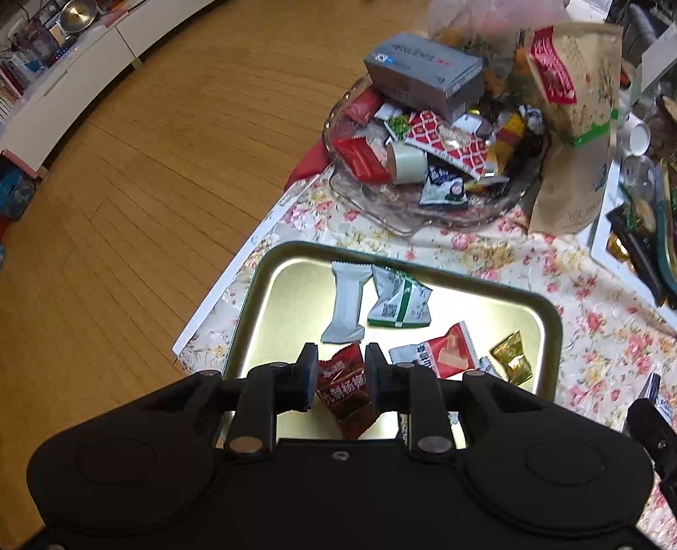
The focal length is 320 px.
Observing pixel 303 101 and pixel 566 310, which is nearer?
pixel 566 310

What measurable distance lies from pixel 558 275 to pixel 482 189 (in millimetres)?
124

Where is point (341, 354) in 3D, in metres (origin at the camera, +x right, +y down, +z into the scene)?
(0.002, 0.070, 0.277)

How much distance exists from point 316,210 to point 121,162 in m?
0.948

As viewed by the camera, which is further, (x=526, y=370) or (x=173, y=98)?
(x=173, y=98)

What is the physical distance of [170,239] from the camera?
0.724 meters

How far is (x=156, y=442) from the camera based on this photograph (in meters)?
0.054

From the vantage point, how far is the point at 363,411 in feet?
0.829

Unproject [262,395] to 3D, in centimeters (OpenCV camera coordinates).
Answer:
(-2.0, 3.2, 8.0)

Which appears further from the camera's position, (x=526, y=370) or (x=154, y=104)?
(x=154, y=104)

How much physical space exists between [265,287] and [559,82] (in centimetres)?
33.5

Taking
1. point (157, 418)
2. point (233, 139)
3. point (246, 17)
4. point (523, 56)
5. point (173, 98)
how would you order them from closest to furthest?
point (157, 418)
point (523, 56)
point (233, 139)
point (173, 98)
point (246, 17)

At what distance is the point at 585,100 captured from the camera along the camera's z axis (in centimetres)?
18.7

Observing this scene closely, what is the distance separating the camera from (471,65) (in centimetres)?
26.2

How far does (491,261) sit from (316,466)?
11.51 inches

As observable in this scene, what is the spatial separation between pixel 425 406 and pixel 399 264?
22.3 centimetres

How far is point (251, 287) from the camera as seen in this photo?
0.985 feet

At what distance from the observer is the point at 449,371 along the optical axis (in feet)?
0.886

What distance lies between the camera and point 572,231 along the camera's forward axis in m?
0.291

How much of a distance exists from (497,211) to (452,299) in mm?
109

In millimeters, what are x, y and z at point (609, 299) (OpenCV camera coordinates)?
(307, 27, 266)

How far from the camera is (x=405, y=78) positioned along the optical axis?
0.968ft

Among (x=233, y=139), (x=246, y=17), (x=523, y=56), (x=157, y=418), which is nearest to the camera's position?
(x=157, y=418)
